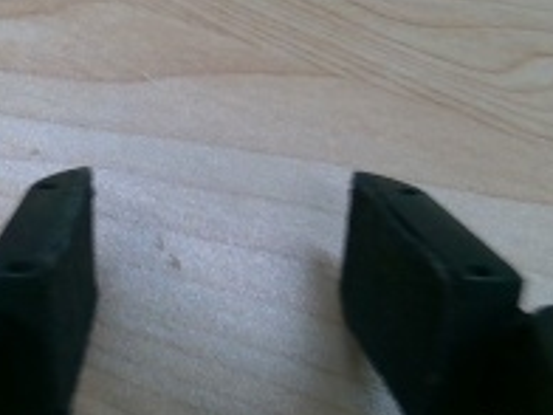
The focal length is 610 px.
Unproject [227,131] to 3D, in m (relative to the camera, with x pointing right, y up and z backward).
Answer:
(-0.010, 0.016, -0.125)

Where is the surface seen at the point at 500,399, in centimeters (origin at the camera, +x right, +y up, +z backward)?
(2.6, -2.2, -7.7)

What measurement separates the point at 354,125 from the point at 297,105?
0.040ft

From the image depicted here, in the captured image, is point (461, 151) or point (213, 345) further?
point (461, 151)

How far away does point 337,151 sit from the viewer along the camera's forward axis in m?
0.127

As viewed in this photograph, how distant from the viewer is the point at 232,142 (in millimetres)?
124

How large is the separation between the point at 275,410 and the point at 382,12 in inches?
3.71

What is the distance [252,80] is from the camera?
5.23 inches

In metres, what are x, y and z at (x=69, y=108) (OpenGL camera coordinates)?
(-0.043, 0.021, -0.122)

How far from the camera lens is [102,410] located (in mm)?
97

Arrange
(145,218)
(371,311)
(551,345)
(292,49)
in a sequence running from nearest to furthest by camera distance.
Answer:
(551,345)
(371,311)
(145,218)
(292,49)

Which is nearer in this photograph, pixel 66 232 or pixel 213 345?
pixel 66 232

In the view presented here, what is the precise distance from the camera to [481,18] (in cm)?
15.1

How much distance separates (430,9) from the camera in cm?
15.0

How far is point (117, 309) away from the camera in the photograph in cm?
10.5

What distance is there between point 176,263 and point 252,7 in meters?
0.067

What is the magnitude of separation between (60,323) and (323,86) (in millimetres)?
84

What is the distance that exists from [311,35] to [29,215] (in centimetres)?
8.5

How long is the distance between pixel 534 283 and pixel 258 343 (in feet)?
0.172

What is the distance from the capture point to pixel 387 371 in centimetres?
8.6

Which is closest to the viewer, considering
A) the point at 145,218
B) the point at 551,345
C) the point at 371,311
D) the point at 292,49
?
the point at 551,345

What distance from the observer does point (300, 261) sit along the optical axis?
0.377 ft

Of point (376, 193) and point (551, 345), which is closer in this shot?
point (551, 345)
